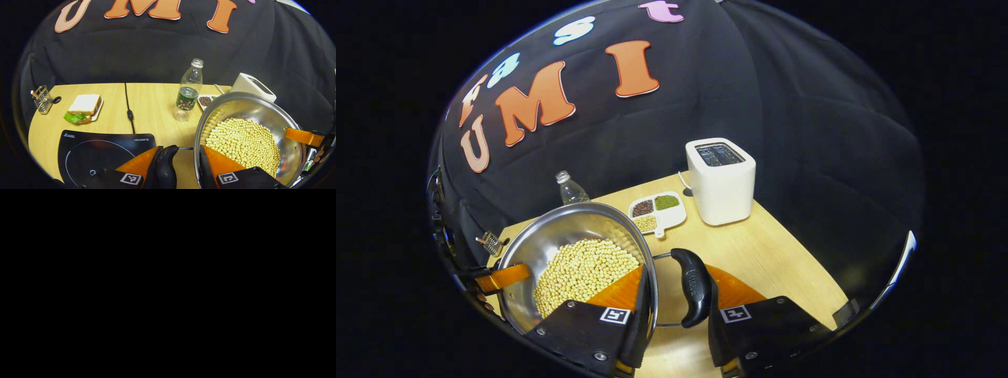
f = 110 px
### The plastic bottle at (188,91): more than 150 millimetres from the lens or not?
yes

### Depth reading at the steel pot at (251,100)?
177 millimetres

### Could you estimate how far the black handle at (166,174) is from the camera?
77 millimetres

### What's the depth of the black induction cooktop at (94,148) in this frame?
176 millimetres

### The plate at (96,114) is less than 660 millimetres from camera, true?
yes

